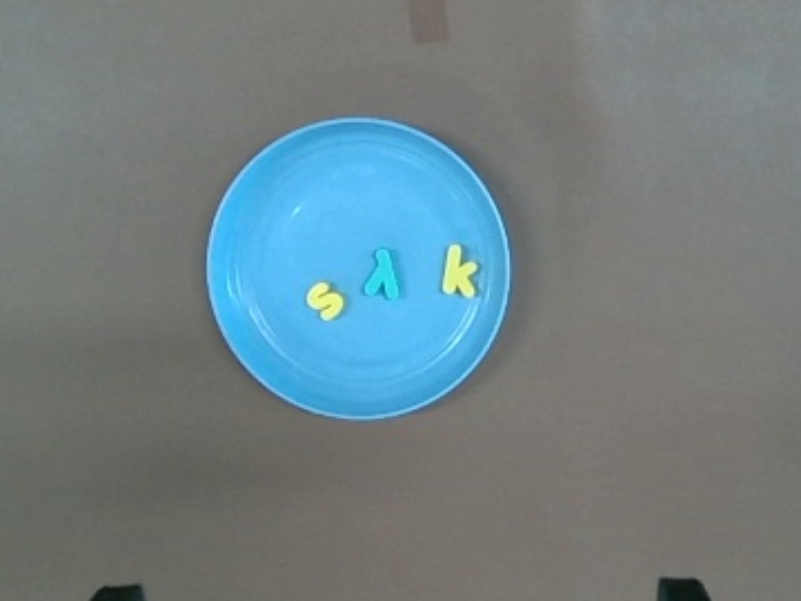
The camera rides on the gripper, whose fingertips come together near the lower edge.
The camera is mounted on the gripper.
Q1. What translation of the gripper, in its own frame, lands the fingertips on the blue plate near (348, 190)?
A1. 6.5 centimetres to the left, 8.0 centimetres up, 41.7 centimetres forward.

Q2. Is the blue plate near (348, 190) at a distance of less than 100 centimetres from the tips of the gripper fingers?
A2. Yes.

